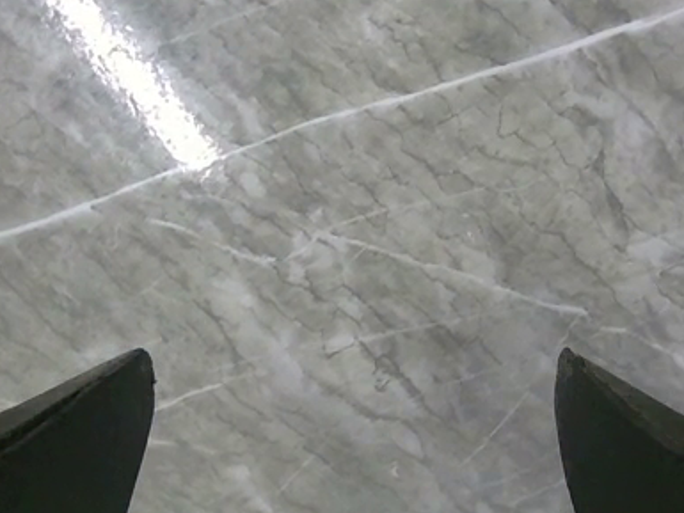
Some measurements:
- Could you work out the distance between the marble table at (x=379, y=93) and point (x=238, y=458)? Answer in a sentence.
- My estimate is 13.9 centimetres.
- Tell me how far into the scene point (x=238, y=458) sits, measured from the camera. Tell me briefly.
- 25.6 centimetres or so.
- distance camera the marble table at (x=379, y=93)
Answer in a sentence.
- The camera is 22.5 centimetres from the marble table at (x=379, y=93).
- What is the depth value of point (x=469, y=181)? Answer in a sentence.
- I'd say 22.6 centimetres.
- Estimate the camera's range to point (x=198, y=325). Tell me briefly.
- 24.8 centimetres.
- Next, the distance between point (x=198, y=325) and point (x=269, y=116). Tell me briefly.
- 7.7 centimetres or so.
